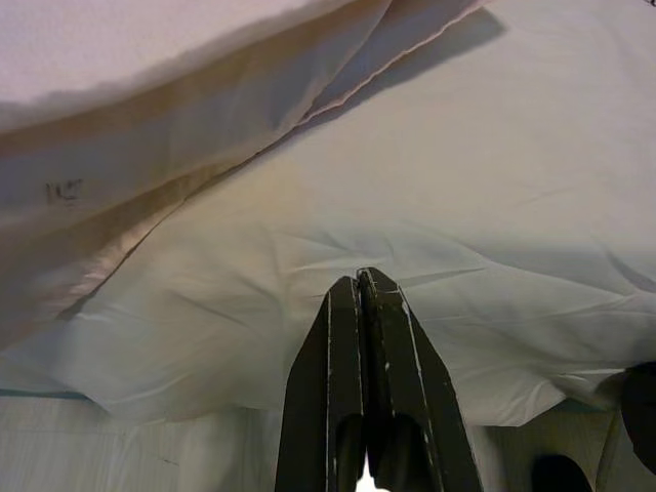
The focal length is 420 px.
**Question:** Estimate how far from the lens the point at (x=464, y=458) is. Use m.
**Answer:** Close to 0.061 meters.

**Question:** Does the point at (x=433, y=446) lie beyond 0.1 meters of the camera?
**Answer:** no

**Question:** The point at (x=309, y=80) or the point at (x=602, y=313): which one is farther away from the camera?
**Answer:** The point at (x=602, y=313) is more distant.

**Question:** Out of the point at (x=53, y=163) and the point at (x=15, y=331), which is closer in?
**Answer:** That would be the point at (x=53, y=163).

